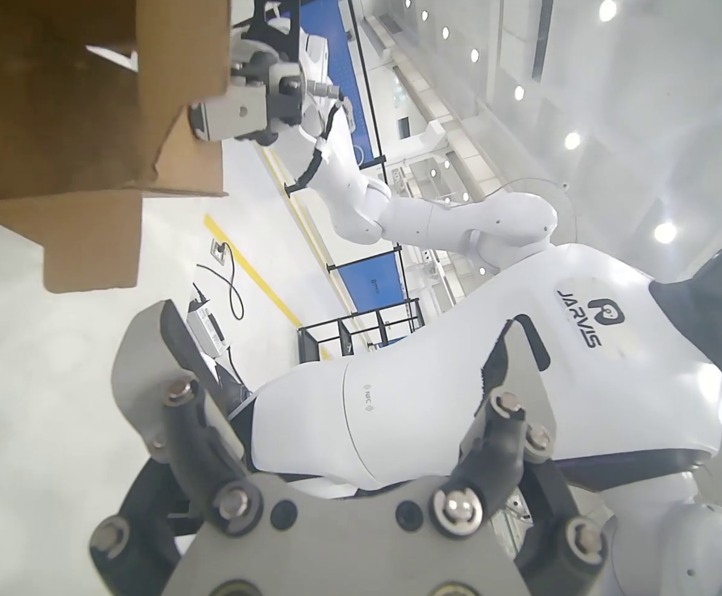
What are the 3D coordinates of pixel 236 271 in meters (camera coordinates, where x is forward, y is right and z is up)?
(1.832, -0.786, 0.167)

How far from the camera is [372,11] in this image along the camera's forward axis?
5.42 meters

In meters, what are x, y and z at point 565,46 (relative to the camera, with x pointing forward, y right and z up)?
(3.400, 2.447, 2.999)

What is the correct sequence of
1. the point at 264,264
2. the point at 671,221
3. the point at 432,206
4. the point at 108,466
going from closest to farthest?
the point at 108,466 < the point at 432,206 < the point at 264,264 < the point at 671,221

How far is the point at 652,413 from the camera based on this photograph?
26.4 cm

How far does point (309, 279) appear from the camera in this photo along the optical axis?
3.46 m

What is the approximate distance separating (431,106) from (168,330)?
6.82 m

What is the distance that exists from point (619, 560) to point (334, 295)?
443.9 centimetres

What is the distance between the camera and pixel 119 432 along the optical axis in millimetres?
280

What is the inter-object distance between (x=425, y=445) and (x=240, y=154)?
8.779 ft

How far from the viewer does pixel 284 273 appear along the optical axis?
2.69m

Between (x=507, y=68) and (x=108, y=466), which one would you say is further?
(x=507, y=68)

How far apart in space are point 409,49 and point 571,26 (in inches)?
131.37

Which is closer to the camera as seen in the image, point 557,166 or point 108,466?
point 108,466

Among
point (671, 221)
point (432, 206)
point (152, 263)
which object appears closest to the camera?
point (152, 263)

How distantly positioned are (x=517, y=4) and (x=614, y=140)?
87.94 inches

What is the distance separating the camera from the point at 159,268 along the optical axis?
0.41 metres

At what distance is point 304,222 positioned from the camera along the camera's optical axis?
3893 mm

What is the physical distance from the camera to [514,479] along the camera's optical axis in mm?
62

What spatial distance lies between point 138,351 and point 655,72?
4.47 metres

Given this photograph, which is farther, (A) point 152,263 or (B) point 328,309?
(B) point 328,309

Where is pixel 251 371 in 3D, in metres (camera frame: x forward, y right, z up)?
(1.705, -0.647, -0.434)

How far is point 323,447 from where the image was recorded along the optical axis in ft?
1.40
